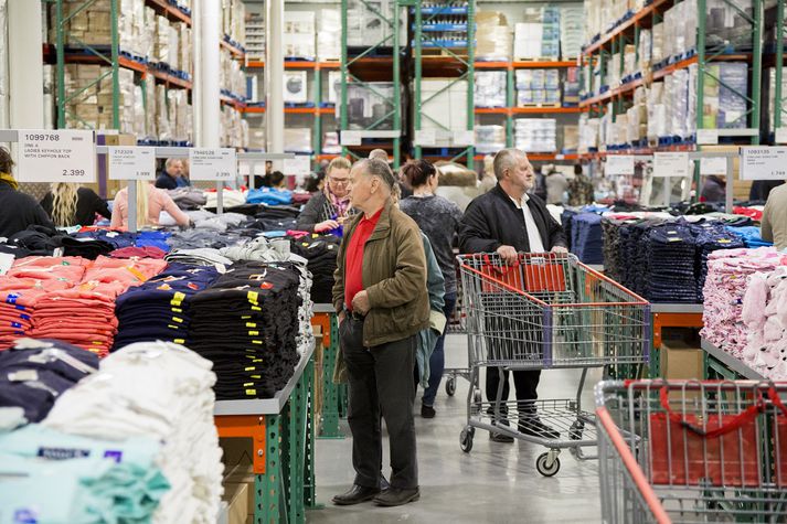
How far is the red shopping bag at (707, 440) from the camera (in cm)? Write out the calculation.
Opposite edges: (650, 436), (757, 436)
Actual size ≈ 29.3 cm
Size in pixels = 757 − 650 = 107 px
Focal length ≈ 1070 px
Depth = focal length × actual size ÷ size in pixels = 1070 × 29.3 ÷ 107 = 293.0 cm
